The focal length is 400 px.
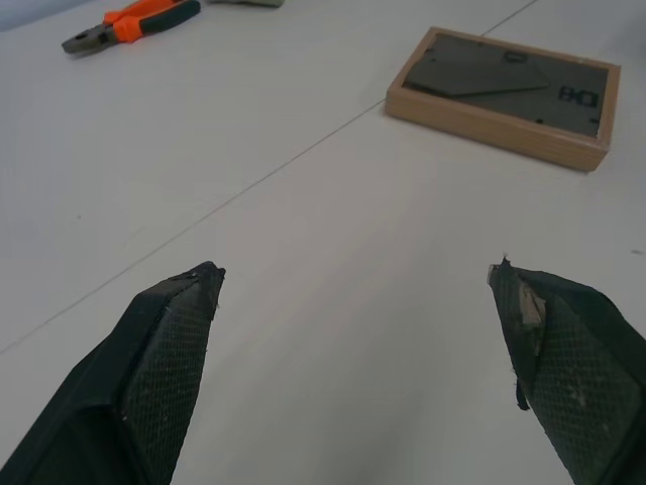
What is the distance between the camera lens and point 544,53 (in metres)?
0.34

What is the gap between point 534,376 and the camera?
0.265 ft

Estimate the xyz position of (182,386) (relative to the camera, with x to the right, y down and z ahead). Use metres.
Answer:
(-0.027, 0.028, 0.077)

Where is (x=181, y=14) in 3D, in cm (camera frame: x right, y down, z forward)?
(-15.0, -24.3, 41.6)

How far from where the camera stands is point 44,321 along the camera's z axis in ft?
0.72

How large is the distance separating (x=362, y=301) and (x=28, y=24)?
1.584ft

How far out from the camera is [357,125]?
321 mm

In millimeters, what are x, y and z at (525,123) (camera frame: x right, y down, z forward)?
(147, -88, 287)

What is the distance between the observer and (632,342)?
62 mm

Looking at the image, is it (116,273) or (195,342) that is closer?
(195,342)

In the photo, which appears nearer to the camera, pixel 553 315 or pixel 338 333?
pixel 553 315

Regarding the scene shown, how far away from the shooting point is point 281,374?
18.7 centimetres

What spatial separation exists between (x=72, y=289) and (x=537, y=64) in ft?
1.25

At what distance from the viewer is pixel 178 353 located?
7.5cm

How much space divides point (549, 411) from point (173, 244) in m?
0.23

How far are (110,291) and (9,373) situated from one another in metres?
0.06

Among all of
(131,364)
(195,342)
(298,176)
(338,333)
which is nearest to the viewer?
(131,364)

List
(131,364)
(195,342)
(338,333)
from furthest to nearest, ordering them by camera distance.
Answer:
(338,333), (195,342), (131,364)

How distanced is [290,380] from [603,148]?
0.858 feet

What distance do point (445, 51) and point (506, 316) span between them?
0.31m

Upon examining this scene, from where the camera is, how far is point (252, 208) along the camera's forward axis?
269mm

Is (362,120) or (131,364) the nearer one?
(131,364)

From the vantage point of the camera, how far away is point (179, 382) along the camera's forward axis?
2.97 inches
